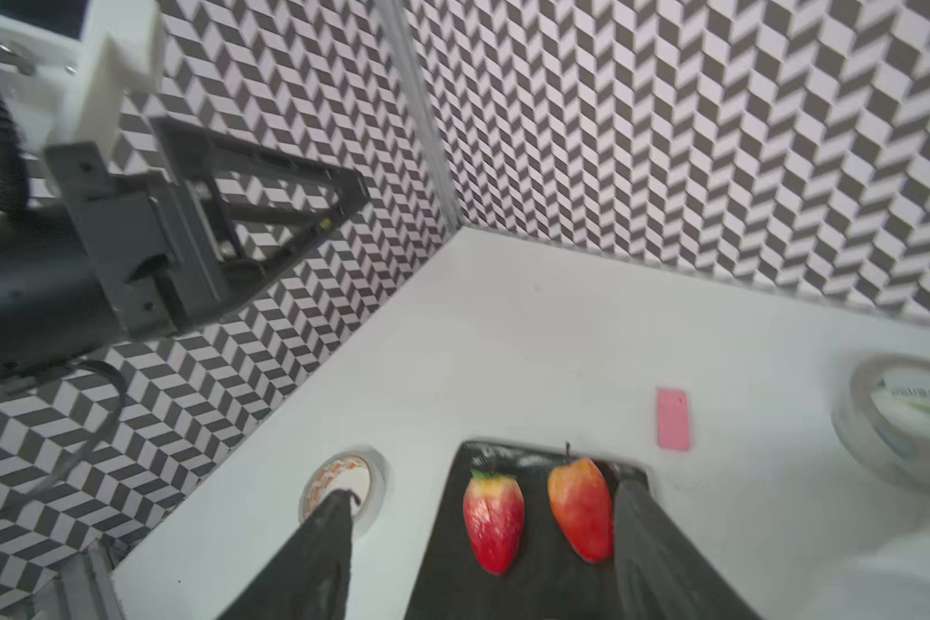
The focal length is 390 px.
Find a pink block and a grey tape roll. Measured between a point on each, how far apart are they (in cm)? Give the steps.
Pink block: at (673, 423), depth ≈ 40.2 cm
Grey tape roll: at (916, 467), depth ≈ 29.8 cm
Offset across the image ≈ 13.3 cm
Depth offset = 40.2 - 29.8 = 10.4 cm
Distance = √(offset across the image² + depth offset²) = √(13.3² + 10.4²) = 16.9 cm
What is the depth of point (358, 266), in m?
0.723
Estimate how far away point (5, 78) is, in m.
0.147
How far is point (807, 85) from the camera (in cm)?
37.0
